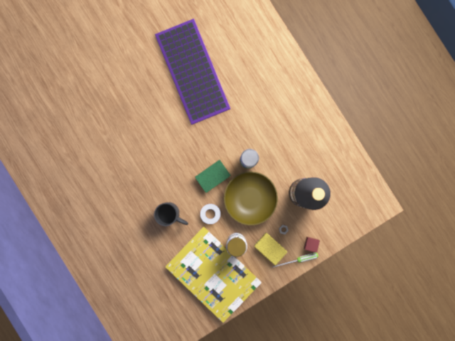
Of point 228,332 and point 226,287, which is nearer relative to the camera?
point 226,287

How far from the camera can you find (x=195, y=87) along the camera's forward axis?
5.736ft

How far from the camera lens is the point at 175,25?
5.765 feet

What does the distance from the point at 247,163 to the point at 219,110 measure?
0.222m

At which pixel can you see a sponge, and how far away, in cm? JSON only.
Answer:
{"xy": [212, 176], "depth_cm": 172.8}

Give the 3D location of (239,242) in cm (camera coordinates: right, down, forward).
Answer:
(3.3, 20.4, 162.2)

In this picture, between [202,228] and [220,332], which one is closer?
[202,228]

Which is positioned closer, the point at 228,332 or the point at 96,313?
the point at 96,313

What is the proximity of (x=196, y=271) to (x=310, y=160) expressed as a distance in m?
0.483

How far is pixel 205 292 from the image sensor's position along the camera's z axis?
1.725m

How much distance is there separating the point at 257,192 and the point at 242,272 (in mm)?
247

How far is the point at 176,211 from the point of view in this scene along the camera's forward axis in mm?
1678

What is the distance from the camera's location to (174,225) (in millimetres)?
1754

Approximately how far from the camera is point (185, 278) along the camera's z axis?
172.6 centimetres

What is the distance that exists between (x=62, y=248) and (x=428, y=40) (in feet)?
6.341

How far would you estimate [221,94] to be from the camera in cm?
174.7

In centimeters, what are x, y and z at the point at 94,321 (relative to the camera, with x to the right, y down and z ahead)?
(-39.5, 44.7, 169.8)

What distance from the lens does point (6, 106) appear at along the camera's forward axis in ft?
5.795

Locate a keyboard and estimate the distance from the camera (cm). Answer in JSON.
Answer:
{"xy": [193, 71], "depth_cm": 175.3}
